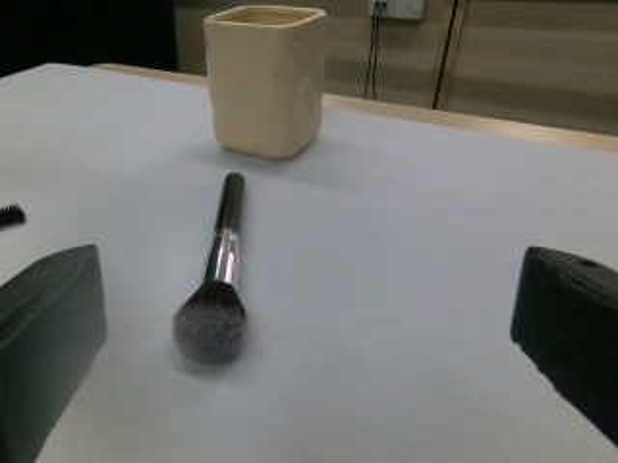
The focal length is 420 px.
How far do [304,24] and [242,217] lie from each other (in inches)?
5.79

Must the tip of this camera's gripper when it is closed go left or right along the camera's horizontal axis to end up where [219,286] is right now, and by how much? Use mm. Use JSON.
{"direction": "left", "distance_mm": 42}

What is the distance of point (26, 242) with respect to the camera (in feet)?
0.849

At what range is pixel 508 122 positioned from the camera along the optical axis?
50.3 cm

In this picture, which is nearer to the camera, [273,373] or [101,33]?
[273,373]

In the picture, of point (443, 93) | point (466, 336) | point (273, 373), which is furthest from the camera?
point (443, 93)

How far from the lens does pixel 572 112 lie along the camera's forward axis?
4.464 ft

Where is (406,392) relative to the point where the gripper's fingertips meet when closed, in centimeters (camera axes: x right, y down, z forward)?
(4.3, 6.3, 7.3)

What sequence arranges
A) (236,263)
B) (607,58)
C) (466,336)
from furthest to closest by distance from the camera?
(607,58)
(236,263)
(466,336)

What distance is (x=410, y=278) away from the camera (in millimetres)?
245

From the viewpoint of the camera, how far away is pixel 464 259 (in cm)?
26.1

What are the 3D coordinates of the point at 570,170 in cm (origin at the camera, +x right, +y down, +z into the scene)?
(20.8, -4.9, 35.6)

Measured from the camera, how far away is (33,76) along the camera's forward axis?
562mm

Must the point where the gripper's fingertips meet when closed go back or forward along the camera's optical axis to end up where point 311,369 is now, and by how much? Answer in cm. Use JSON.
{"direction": "forward", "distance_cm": 8.0}

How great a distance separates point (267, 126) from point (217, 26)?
0.083 meters

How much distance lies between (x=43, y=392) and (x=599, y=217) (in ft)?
1.115

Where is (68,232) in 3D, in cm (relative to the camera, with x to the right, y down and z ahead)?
(-16.3, 0.1, 26.9)

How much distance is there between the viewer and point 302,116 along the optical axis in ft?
1.137

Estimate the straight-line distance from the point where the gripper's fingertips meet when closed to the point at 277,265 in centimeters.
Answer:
14.0

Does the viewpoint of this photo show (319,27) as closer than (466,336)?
No

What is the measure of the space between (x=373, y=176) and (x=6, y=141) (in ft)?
1.156

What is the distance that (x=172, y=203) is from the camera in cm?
30.2

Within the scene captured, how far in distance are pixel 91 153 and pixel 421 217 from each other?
291 mm

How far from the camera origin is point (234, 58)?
0.313m

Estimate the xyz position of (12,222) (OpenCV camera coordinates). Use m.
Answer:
(-0.208, -0.006, 0.274)

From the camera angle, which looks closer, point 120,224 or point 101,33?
point 120,224

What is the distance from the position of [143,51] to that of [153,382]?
136.9cm
